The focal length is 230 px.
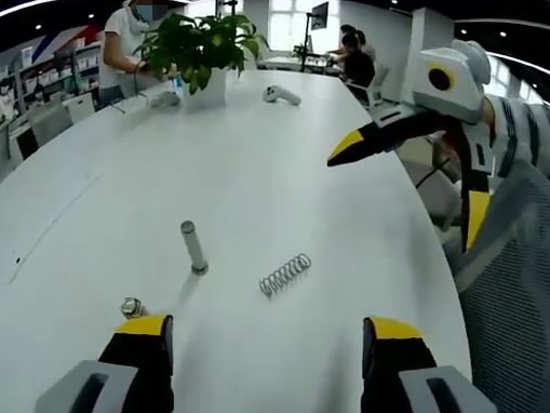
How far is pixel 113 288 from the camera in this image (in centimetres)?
17.7

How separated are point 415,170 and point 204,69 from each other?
3.530ft

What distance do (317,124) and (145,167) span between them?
409 mm

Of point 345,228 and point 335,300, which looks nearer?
point 335,300

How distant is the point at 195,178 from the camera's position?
33.0 centimetres

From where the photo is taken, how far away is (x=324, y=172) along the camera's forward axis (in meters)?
0.360

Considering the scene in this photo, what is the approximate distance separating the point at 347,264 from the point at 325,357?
10.0 centimetres

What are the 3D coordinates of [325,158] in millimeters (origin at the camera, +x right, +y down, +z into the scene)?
(91, -87, 399)

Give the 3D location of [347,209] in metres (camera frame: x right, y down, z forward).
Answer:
(0.095, 0.003, 0.290)

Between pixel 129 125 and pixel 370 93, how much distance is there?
94.35 inches

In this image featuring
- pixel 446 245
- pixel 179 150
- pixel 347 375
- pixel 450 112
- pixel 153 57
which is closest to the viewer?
pixel 347 375

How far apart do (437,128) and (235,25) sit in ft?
1.932

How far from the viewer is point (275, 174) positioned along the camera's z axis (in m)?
0.347

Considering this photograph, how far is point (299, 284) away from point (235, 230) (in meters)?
0.095

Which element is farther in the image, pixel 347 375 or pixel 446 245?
pixel 446 245

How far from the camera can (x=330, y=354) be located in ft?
0.490

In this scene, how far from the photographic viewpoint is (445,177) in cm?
99.4

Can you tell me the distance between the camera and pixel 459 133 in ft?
0.528

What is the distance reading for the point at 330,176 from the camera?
35.0 cm

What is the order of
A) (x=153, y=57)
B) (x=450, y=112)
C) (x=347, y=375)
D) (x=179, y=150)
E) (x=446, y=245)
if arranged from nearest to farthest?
(x=347, y=375)
(x=450, y=112)
(x=446, y=245)
(x=179, y=150)
(x=153, y=57)

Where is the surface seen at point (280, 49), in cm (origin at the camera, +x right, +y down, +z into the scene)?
(13.9, -380.6, 459.1)

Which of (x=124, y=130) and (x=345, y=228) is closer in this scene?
(x=345, y=228)

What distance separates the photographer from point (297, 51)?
340.5cm
